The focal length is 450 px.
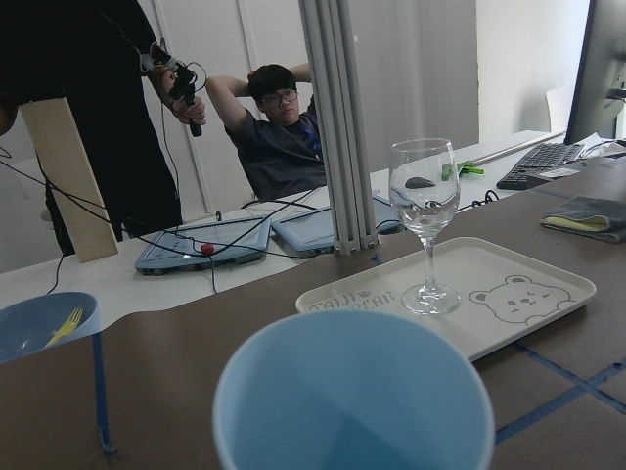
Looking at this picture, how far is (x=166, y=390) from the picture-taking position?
0.479 metres

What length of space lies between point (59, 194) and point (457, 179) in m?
0.951

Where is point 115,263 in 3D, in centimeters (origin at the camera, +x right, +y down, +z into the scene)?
(-47.8, 6.3, 110.0)

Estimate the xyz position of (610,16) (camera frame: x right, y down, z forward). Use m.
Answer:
(0.621, -0.463, 0.943)

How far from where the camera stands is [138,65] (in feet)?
3.745

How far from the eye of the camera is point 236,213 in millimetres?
1291

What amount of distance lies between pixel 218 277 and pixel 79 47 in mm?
611

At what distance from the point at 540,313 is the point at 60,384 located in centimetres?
54.5

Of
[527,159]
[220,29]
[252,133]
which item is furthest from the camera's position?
[220,29]

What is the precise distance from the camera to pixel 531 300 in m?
0.534

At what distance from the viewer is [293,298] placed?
24.41 inches

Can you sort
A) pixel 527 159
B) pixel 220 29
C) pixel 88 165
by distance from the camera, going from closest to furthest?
pixel 88 165 < pixel 527 159 < pixel 220 29

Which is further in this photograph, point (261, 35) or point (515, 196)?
point (261, 35)

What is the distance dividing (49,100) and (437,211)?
3.063 feet

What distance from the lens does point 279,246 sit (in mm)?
1053

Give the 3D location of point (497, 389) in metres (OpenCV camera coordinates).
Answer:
(0.168, 0.138, 0.415)

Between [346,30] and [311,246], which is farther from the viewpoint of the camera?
[311,246]

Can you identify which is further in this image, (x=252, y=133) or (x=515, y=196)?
(x=252, y=133)

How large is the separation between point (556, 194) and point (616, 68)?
0.464 metres

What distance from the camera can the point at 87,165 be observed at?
1081mm

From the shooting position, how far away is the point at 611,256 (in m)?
0.607

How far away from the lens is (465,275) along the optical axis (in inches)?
24.06

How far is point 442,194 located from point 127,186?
1.020 meters
